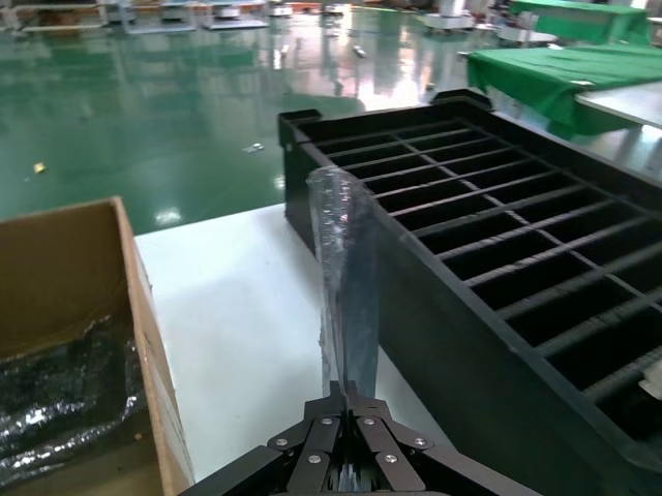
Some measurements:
Which of pixel (192, 256) and pixel (500, 252) is at the front, depth-wise? Answer in a sentence.
Pixel (500, 252) is nearer the lens.
Which of pixel (83, 262) and pixel (217, 187) is at the front, depth-wise? Answer in a sentence.
Pixel (83, 262) is nearer the lens.
Which of pixel (401, 144) and pixel (152, 210) is at the front, depth-wise? Answer in a sentence.
Pixel (401, 144) is nearer the lens.
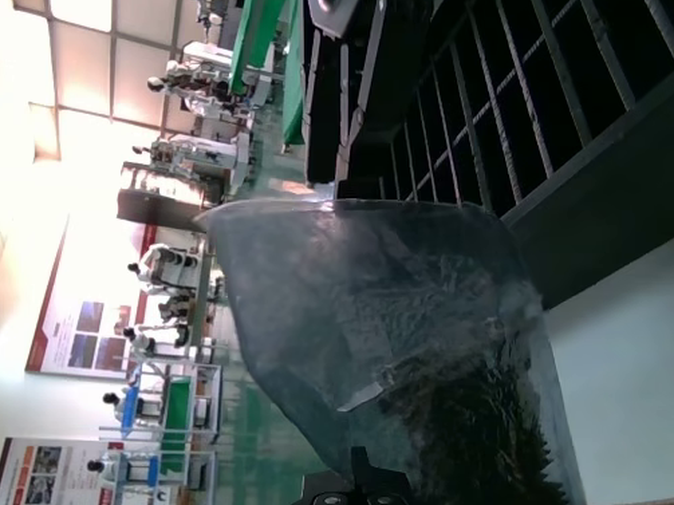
Which of pixel (51, 157) and pixel (93, 414) is at the front, depth-wise? Answer in a sentence.
Pixel (93, 414) is nearer the lens.
Which of pixel (373, 320) and pixel (43, 275) is at the front, depth-wise? Answer in a sentence.
Pixel (373, 320) is nearer the lens.
Which of pixel (264, 227) and pixel (570, 363) is at the front, depth-wise? Answer in a sentence.
Pixel (264, 227) is nearer the lens.
